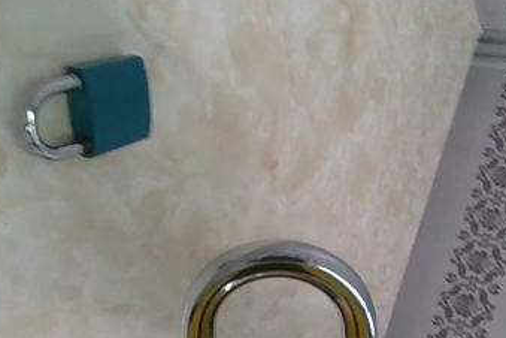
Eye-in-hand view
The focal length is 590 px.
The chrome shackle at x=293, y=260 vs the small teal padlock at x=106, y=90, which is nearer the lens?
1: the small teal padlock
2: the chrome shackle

2: the chrome shackle

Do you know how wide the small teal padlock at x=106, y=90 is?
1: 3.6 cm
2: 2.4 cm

1: 3.6 cm

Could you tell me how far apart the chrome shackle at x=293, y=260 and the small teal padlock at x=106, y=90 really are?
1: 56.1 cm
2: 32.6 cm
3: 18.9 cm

3: 18.9 cm

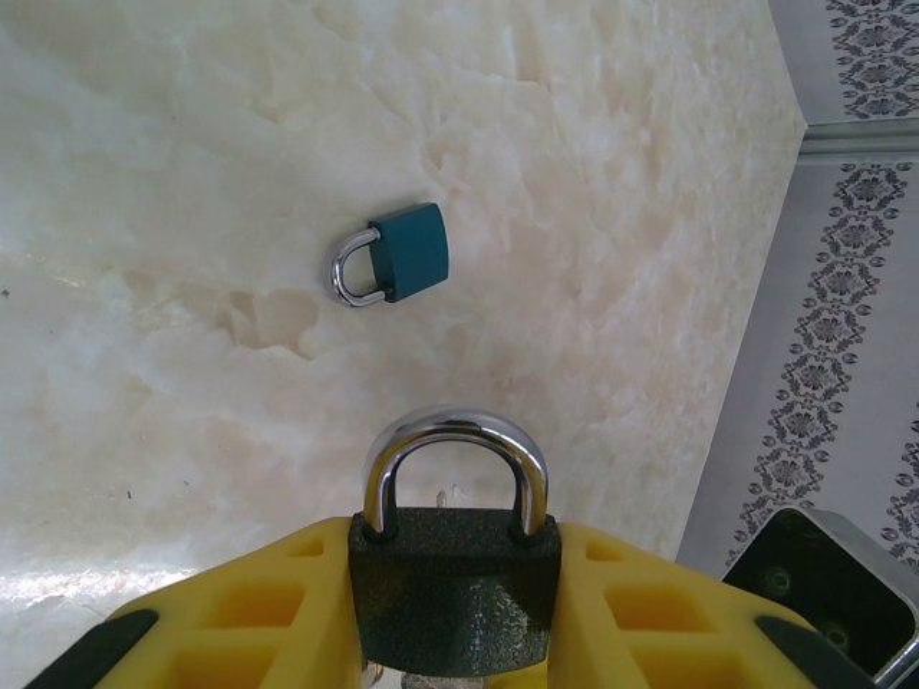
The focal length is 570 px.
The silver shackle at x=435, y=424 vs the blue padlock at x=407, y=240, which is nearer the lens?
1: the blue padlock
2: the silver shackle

2: the silver shackle

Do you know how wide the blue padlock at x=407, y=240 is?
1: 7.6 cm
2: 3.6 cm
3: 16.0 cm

2: 3.6 cm

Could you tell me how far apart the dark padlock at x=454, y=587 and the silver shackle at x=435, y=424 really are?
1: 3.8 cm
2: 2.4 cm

2: 2.4 cm

